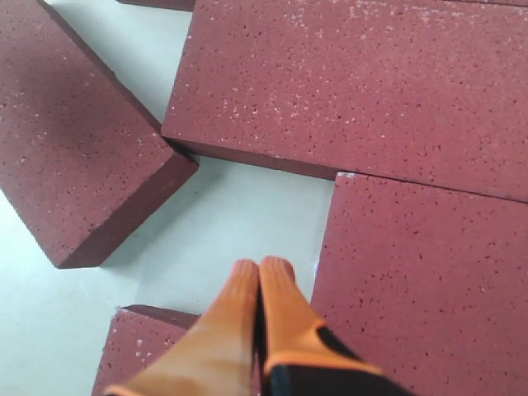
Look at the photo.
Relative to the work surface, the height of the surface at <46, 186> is 5.0 centimetres.
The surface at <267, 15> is 4.9 centimetres above the work surface.
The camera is 30.5 centimetres above the work surface.
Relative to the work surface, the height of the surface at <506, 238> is 5.2 centimetres.
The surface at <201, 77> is 4.9 centimetres above the work surface.
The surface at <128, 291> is 0.0 centimetres above the work surface.
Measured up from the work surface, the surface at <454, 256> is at 5.2 centimetres.
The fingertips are 18.4 centimetres off the work surface.
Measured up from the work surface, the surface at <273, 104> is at 5.0 centimetres.
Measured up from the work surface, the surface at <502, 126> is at 5.0 centimetres.
